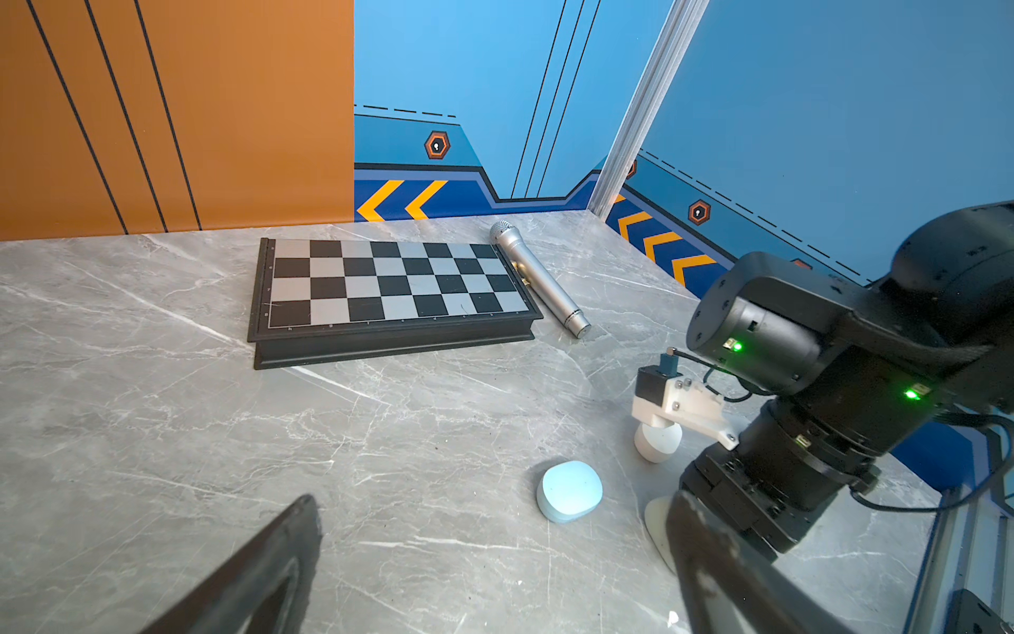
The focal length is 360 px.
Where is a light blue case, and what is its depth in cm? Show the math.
Position in the image: (568, 494)
Edge pixels: (539, 505), (598, 476)
Size in the image = √((598 - 539)² + (505 - 476)²) = 66 px
Real size ≈ 6.1 cm
Depth = focal length × real size / size in the image = 360 × 6.1 / 66 = 33.3 cm
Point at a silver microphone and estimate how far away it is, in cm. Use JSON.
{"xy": [505, 234], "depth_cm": 57.8}
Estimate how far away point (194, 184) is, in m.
0.45
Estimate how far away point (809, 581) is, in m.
0.34
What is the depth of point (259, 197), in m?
0.50
